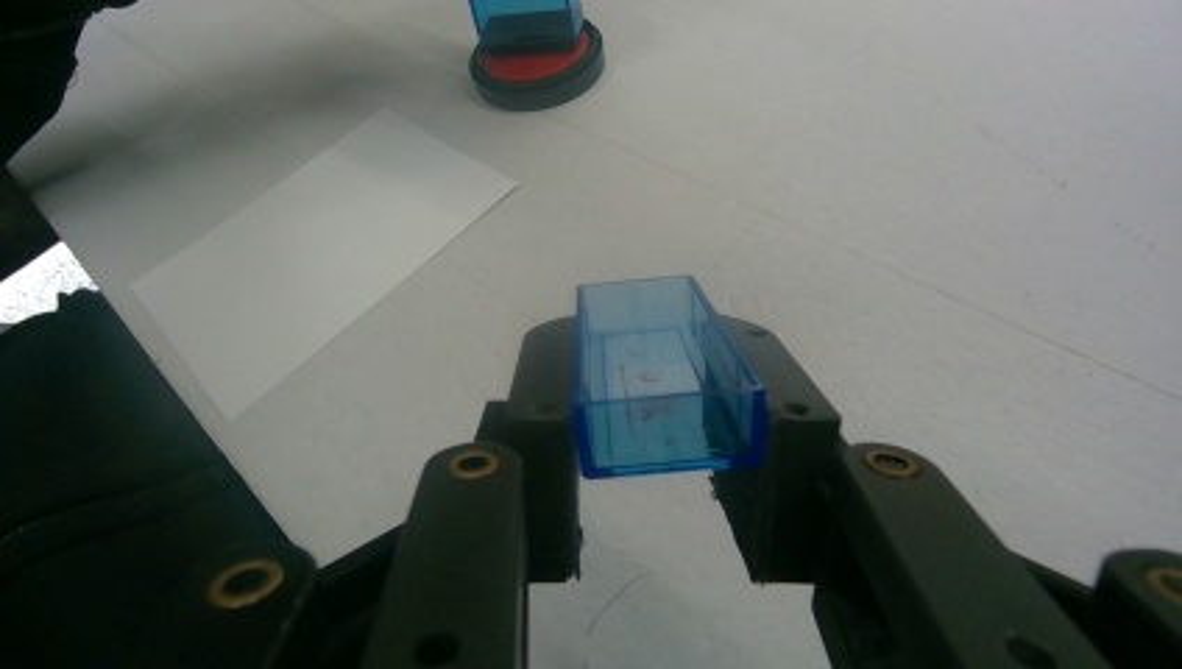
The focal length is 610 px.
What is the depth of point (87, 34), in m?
0.42
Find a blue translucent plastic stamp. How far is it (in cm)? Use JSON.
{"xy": [634, 430], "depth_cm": 8.0}
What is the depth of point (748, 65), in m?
0.29
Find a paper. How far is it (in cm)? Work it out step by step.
Pixel: (269, 285)
Edges: (183, 353), (439, 142)
Apparent size = √((439 − 183)² + (353 − 142)²) = 332 px
Physical size ≈ 14.5 cm
Depth = focal length × physical size ÷ apparent size = 610 × 14.5 ÷ 332 = 26.6 cm
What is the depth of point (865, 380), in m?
0.19
